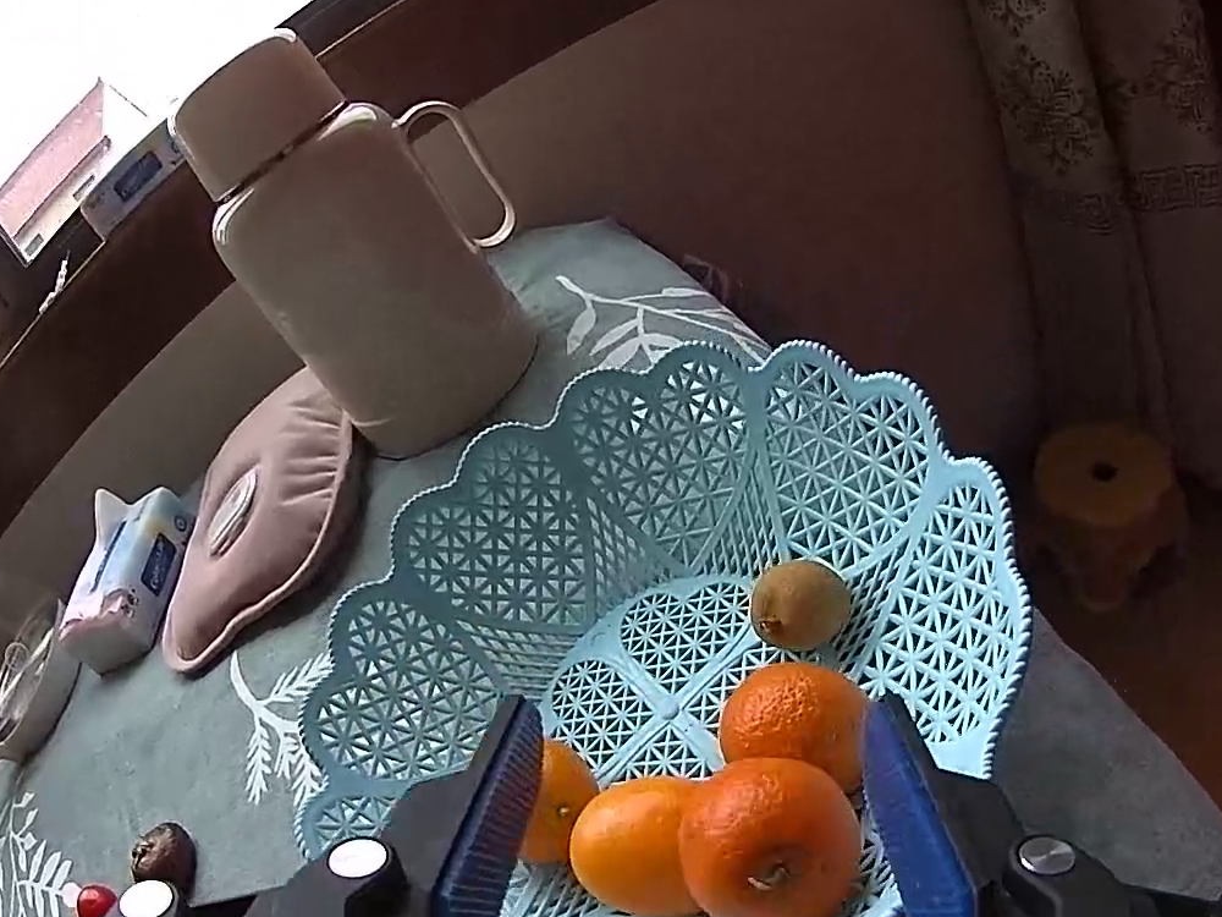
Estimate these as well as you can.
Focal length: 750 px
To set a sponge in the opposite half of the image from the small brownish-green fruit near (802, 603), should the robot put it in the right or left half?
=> left
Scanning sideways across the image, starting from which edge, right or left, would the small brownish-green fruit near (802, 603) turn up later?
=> left
